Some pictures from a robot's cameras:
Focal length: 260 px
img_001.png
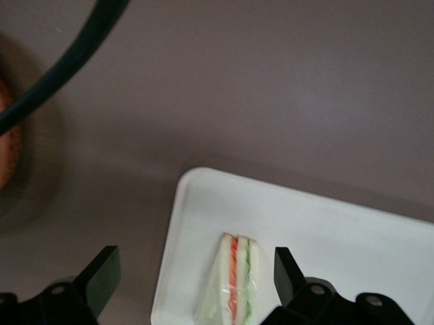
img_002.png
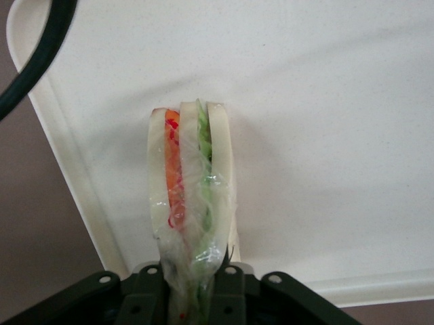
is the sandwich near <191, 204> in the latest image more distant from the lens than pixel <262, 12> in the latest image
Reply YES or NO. NO
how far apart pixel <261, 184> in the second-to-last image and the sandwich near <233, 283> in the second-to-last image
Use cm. They're about 12.6 centimeters apart.
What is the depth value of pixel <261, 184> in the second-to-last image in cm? Its depth is about 33.4 centimeters.
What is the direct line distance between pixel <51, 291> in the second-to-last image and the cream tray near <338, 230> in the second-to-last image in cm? 32.4 centimeters or so.
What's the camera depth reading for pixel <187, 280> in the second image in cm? Somewhere near 11.2 centimeters.
